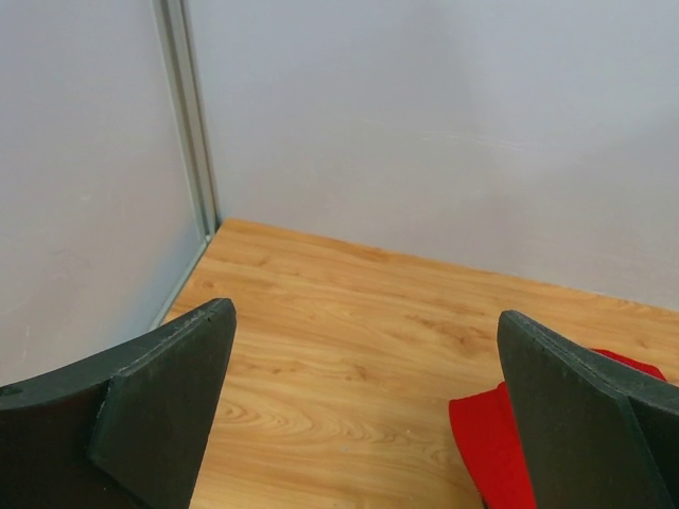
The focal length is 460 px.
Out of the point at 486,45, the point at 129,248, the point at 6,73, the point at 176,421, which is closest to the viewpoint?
the point at 176,421

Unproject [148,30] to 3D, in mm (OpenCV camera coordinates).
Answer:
(-226, -266, 555)

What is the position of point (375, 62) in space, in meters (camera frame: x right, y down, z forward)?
(0.045, -0.239, 0.568)

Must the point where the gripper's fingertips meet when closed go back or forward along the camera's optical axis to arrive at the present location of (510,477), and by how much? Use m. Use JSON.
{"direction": "forward", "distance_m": 0.233}

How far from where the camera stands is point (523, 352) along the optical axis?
12.1 centimetres

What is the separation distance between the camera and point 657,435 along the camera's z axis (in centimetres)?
6.4

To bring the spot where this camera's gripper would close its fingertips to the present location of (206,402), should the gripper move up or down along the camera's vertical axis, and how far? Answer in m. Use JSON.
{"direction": "down", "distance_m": 0.021}

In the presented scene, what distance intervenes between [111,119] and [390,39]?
0.333 meters

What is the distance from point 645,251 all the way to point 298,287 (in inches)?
20.94

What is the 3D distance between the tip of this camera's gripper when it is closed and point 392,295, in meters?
0.574

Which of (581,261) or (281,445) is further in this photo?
(581,261)

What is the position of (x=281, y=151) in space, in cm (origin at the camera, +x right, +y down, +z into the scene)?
(-8.5, -15.5, 69.3)

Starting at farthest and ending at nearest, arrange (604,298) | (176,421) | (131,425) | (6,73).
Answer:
(604,298), (6,73), (176,421), (131,425)

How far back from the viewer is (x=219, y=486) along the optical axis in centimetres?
51.1

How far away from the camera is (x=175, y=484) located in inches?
4.29

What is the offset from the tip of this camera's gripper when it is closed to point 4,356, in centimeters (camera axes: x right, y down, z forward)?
(-32.1, 7.6, 29.3)

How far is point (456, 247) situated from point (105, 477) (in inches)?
27.80

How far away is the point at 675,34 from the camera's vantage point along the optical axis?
18.42 inches

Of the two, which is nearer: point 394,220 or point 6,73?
point 6,73

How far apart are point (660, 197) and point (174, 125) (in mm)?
680

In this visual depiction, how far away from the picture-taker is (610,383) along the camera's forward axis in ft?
0.271

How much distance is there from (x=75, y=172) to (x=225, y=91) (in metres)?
0.242

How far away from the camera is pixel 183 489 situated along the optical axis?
11.4 centimetres

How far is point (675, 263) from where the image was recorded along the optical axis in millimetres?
662

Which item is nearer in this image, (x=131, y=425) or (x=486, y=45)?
(x=131, y=425)

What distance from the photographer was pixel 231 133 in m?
0.692

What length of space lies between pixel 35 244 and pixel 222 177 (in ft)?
1.115
